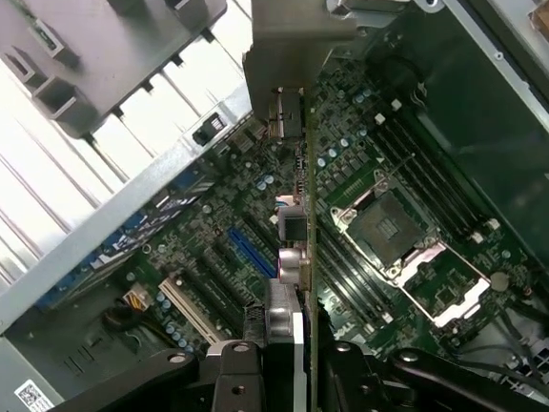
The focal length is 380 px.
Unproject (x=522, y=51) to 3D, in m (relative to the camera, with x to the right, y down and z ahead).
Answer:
(0.142, -0.089, 0.214)

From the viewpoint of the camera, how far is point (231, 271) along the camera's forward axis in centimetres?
36.8

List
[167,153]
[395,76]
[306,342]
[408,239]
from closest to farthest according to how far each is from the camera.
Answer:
[306,342], [167,153], [395,76], [408,239]

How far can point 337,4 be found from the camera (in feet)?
0.74

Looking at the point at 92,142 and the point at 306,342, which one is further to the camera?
the point at 92,142

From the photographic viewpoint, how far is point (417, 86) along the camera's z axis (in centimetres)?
32.3

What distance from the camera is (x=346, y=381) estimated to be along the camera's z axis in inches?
3.50

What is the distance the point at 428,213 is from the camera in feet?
1.21

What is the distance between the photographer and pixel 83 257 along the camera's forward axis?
8.48 inches

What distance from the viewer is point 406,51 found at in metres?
0.29

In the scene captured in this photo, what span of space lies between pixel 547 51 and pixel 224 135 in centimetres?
37.8

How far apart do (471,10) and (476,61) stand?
0.097 ft

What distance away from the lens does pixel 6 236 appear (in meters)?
0.38

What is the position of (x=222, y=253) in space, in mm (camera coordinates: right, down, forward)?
(-50, 45, 358)

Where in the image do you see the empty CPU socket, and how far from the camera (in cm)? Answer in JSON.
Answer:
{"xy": [382, 231], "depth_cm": 36.8}

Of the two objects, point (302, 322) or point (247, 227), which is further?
point (247, 227)

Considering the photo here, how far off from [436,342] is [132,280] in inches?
12.16

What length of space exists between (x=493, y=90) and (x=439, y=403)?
0.21 meters
